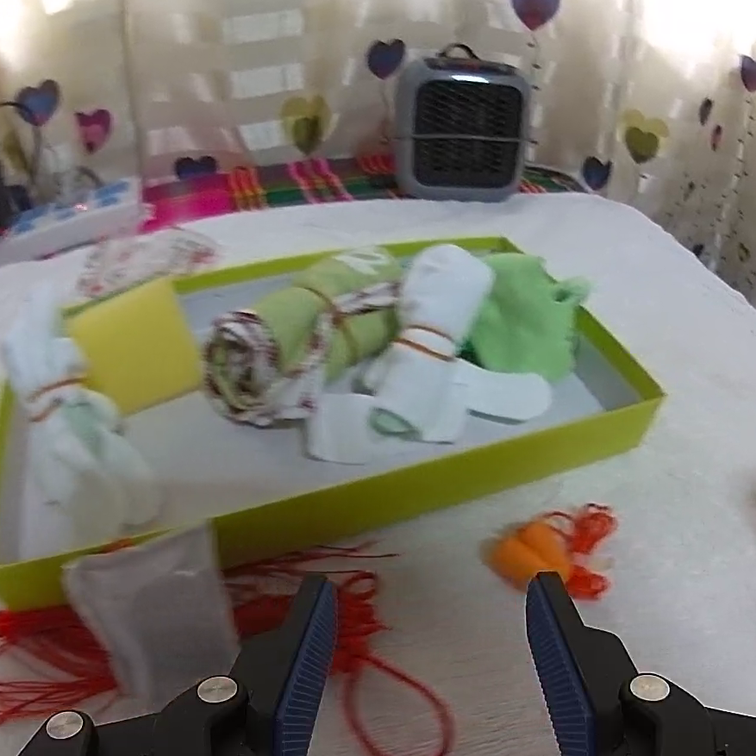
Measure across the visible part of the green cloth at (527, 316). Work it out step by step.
True span ≈ 5.2 cm
Edge pixels: (516, 373), (539, 258)
Apparent span = √((539 - 516)² + (373 - 258)²) = 117 px
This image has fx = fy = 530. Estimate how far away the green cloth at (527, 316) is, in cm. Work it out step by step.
Depth = focal length · true span / apparent span = 530 · 5.2 / 117 = 23.6 cm
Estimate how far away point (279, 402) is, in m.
0.20
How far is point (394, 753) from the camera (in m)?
0.14
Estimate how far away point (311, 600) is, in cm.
10.2
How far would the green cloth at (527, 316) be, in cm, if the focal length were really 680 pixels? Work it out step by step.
Depth = focal length · true span / apparent span = 680 · 5.2 / 117 = 30.2 cm
